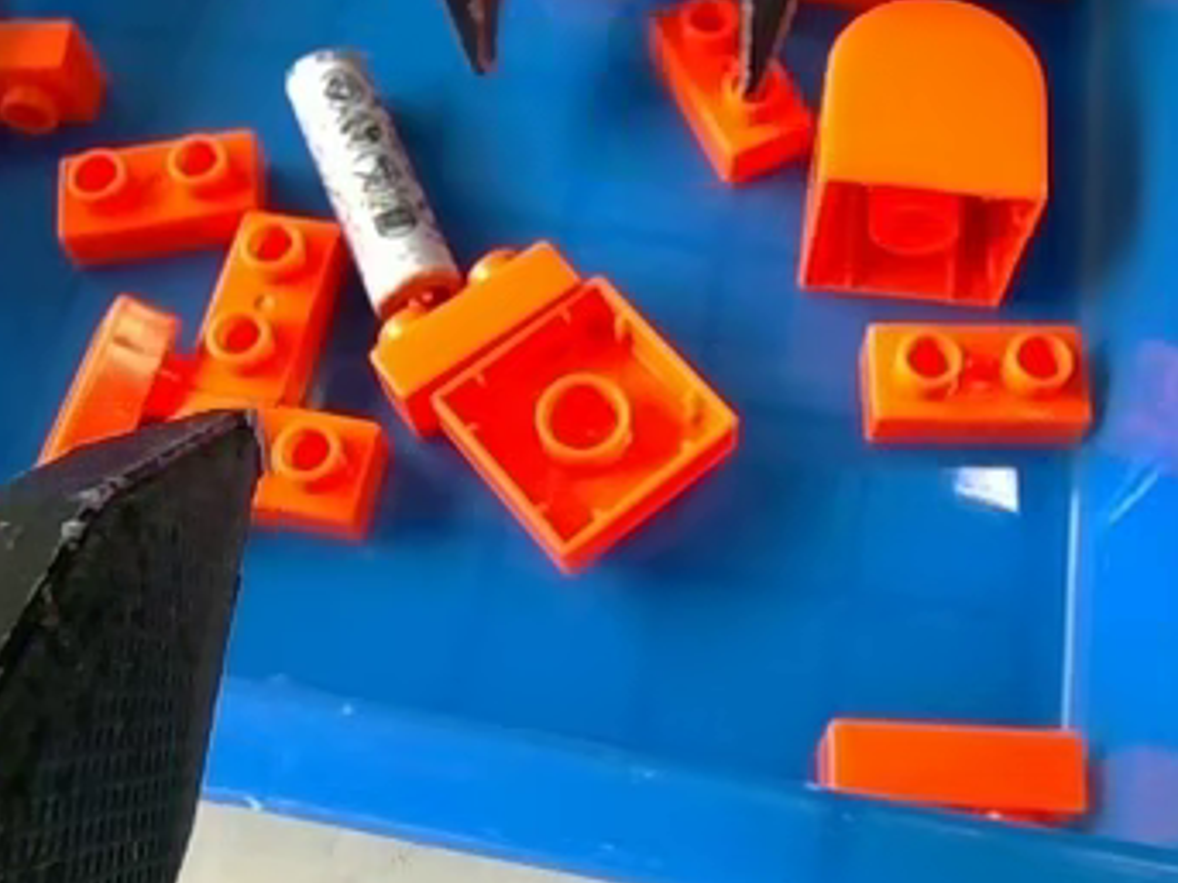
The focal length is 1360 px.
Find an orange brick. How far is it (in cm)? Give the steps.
Pixel: (939, 383)
Endpoints: (860, 383), (1086, 383)
Apparent span = 1086 − 860 = 226 px
True span ≈ 3.1 cm
Depth = focal length × true span / apparent span = 1360 × 3.1 / 226 = 18.7 cm
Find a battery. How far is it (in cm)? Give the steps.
Pixel: (406, 262)
Endpoints: (330, 195), (406, 161)
Apparent span = √((406 − 330)² + (195 − 161)²) = 83 px
True span ≈ 1.2 cm
Depth = focal length × true span / apparent span = 1360 × 1.2 / 83 = 19.7 cm
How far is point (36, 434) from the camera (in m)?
0.193
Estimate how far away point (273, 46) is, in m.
0.221
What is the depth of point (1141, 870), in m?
0.115
